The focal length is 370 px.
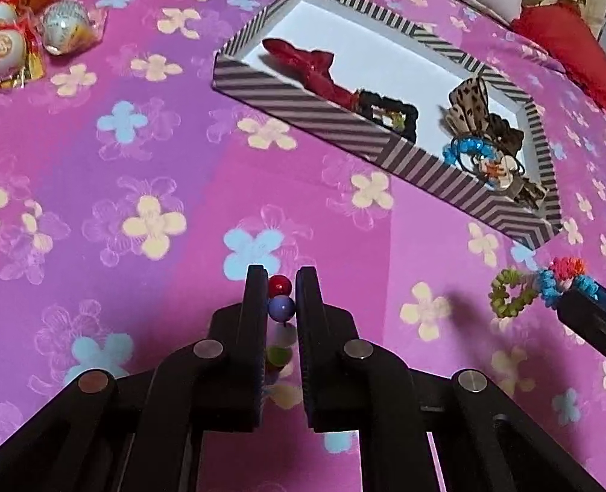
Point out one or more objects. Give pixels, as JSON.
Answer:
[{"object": "multicoloured bead bracelet", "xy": [281, 307]}]

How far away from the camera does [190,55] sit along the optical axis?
0.292 metres

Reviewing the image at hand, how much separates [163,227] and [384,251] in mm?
147

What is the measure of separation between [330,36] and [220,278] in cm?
30.5

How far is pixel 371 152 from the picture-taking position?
279 millimetres

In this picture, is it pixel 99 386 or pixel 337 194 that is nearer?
pixel 99 386

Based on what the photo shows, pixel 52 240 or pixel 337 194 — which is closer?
pixel 52 240

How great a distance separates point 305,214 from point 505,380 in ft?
0.632

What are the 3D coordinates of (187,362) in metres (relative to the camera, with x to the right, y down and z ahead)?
(-0.025, 0.027, 0.079)

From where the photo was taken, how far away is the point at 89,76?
249mm

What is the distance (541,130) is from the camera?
35.6 cm

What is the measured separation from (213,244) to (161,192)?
49 millimetres

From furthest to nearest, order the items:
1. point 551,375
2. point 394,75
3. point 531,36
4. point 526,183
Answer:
point 531,36
point 394,75
point 526,183
point 551,375

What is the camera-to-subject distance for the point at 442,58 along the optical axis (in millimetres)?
396

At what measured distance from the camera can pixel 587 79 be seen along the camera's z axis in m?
0.643

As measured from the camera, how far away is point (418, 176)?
281mm

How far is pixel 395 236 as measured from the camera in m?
0.263

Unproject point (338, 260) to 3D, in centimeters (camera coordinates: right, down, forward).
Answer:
(2.3, 1.0, 24.1)
